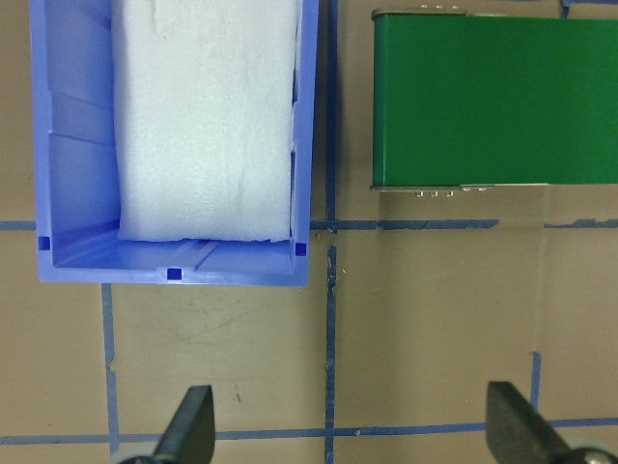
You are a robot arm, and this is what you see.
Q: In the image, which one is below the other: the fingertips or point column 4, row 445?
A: point column 4, row 445
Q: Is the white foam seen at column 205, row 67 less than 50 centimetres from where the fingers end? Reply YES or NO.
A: YES
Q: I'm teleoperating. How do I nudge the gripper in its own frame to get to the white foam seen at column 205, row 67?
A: left 11.5 centimetres, up 18.4 centimetres, forward 28.4 centimetres
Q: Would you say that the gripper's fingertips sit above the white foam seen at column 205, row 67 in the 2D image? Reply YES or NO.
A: NO
